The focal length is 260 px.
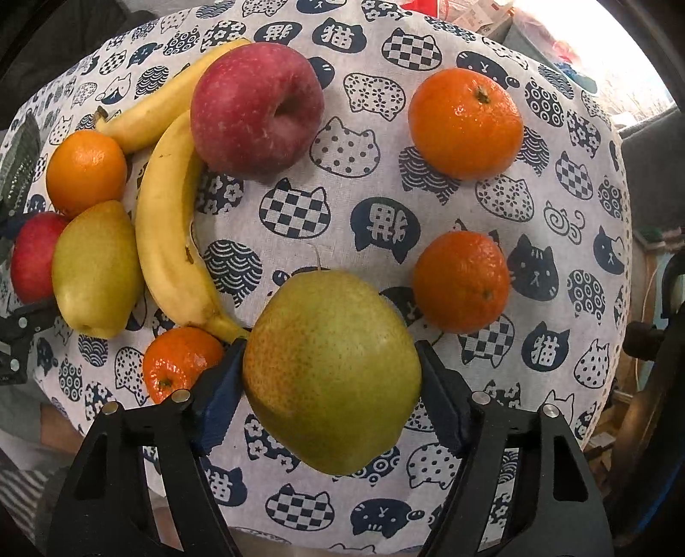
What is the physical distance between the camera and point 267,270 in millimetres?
141

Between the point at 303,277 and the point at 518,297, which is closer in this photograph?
the point at 303,277

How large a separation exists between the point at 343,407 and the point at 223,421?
43 mm

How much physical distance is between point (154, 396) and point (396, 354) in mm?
112

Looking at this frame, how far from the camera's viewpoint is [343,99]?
13.6cm

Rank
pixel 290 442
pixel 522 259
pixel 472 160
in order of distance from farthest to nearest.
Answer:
pixel 522 259 → pixel 472 160 → pixel 290 442

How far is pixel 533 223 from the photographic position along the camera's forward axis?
5.00 inches

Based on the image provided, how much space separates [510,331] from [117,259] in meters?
0.223

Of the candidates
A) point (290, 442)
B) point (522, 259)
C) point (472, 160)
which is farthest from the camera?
point (522, 259)

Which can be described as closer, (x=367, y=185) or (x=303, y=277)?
(x=303, y=277)

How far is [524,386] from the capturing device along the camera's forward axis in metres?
0.125

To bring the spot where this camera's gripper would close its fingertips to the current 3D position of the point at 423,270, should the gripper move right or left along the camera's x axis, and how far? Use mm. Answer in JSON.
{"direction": "right", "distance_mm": 41}

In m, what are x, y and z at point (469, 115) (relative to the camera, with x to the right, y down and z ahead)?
(0.062, -0.073, 0.090)

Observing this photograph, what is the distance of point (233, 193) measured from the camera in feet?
0.466

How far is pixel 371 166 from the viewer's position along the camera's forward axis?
140 millimetres

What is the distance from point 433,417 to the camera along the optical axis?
0.270ft

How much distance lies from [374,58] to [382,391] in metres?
0.191

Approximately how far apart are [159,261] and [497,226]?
18.7 cm

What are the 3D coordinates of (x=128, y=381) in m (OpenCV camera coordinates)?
(-0.137, 0.071, 0.129)

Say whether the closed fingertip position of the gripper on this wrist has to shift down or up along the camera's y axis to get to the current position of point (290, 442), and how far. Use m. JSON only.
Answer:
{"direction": "down", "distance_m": 0.025}

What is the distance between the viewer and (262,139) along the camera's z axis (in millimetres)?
97

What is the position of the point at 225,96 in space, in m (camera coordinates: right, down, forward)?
(-0.043, -0.073, 0.082)

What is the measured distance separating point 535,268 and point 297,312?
0.460 feet

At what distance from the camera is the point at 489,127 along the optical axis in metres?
0.090

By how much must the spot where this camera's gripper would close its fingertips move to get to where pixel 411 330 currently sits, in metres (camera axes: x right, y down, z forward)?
(0.042, -0.008, 0.006)

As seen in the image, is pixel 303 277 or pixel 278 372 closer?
pixel 278 372

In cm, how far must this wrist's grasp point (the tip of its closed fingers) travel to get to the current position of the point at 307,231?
6.4
